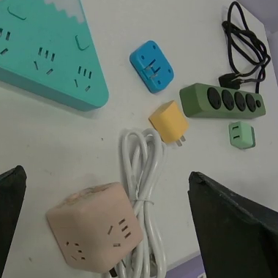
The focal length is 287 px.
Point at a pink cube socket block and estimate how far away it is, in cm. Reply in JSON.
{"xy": [96, 225], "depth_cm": 22.4}
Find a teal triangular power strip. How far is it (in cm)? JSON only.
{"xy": [30, 47], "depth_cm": 24.8}
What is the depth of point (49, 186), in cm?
26.7
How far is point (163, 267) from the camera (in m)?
0.281
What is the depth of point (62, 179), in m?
0.278
